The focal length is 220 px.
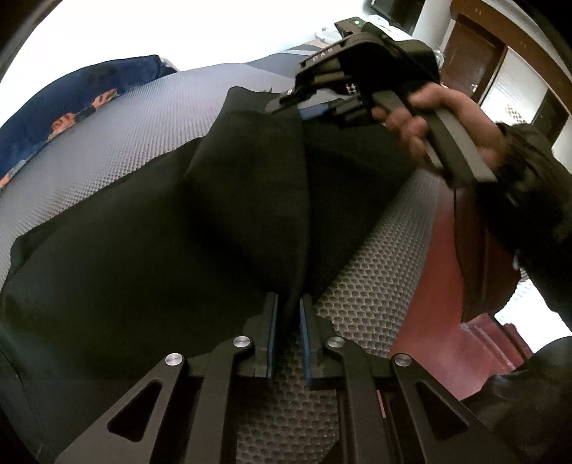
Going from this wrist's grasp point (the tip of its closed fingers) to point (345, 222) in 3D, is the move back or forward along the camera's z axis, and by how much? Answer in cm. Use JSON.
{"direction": "forward", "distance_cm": 4.5}

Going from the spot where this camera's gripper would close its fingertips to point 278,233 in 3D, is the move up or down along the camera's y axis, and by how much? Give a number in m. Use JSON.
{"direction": "up", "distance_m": 0.039}

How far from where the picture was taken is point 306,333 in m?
0.083

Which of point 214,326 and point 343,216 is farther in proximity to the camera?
point 343,216

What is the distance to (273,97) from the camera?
27.6 cm

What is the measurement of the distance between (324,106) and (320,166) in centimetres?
7.8

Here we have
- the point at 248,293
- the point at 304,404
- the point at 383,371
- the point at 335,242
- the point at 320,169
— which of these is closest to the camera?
the point at 383,371

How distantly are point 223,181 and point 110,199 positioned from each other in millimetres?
105

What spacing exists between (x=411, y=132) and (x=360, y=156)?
0.304 feet

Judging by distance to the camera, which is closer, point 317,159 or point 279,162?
point 279,162

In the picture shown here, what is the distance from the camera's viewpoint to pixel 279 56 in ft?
1.763

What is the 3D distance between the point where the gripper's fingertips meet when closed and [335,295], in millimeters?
38

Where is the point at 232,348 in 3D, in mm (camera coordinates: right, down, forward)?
(-19, 39, 72)

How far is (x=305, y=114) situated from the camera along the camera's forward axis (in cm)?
21.6

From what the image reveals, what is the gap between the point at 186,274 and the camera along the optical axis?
4.84 inches

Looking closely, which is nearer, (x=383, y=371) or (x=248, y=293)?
(x=383, y=371)

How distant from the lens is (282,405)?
93 millimetres

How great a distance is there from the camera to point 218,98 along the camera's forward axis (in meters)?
0.288

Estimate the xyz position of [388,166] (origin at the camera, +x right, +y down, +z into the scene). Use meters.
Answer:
(0.122, -0.087, 0.228)

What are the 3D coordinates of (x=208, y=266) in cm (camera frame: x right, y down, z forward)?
(-4.7, 1.6, 13.0)

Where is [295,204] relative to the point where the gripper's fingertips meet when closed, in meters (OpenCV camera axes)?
(0.008, -0.060, 0.022)

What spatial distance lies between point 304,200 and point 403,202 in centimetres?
12.9

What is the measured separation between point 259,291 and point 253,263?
17 millimetres

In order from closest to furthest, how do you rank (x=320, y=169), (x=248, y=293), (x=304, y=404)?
(x=304, y=404), (x=248, y=293), (x=320, y=169)

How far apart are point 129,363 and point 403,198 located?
281 millimetres

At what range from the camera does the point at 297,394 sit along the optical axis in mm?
98

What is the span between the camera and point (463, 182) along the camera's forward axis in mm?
111
